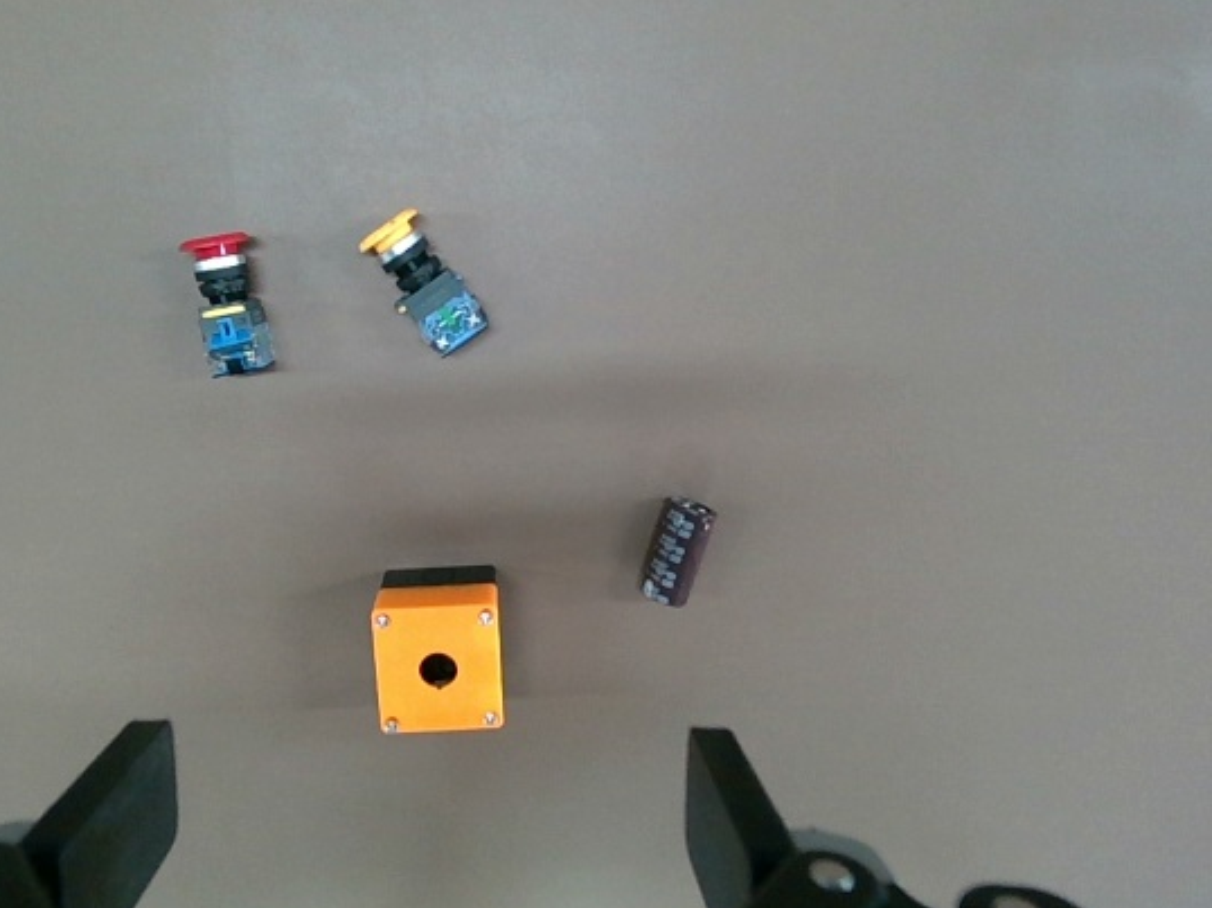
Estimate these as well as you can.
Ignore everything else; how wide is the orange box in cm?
Around 7.1cm
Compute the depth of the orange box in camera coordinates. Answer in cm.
Around 49.7cm
